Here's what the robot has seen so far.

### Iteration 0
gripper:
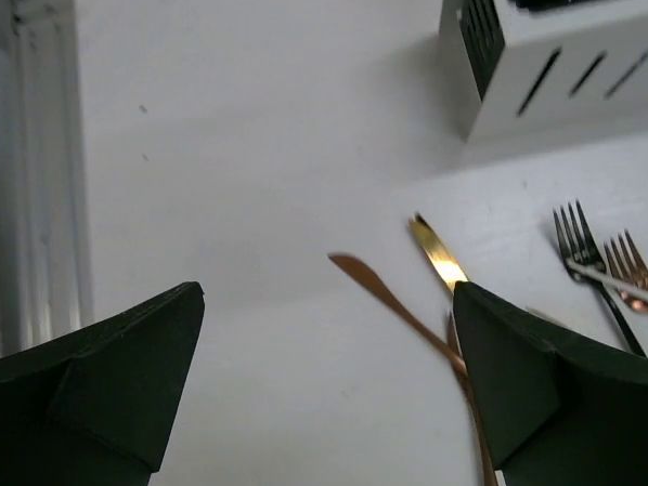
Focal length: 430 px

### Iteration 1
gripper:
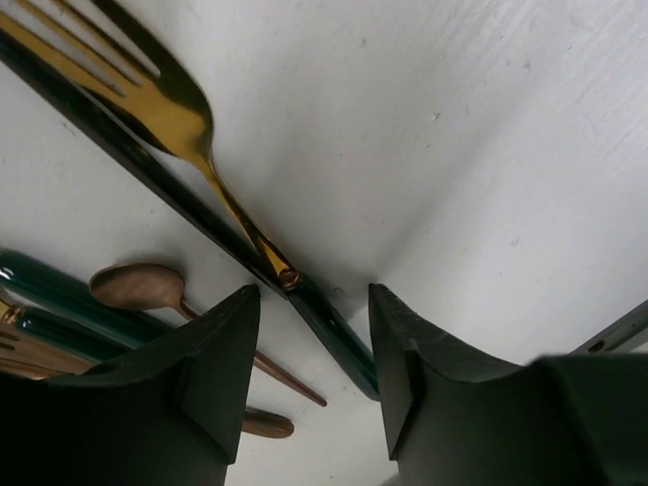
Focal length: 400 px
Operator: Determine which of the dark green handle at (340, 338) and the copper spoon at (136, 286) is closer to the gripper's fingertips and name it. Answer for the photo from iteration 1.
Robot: dark green handle
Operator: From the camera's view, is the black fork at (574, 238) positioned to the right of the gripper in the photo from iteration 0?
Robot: yes
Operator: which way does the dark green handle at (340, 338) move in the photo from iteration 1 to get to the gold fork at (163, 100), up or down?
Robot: up
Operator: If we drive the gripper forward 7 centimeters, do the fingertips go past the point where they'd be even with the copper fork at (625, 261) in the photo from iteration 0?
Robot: no
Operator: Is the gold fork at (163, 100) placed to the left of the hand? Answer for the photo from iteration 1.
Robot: yes
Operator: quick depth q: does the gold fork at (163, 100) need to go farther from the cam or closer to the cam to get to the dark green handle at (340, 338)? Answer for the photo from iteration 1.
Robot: farther
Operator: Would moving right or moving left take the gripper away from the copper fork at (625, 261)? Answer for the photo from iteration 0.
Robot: left
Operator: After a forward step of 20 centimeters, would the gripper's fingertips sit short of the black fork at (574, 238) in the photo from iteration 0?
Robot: no
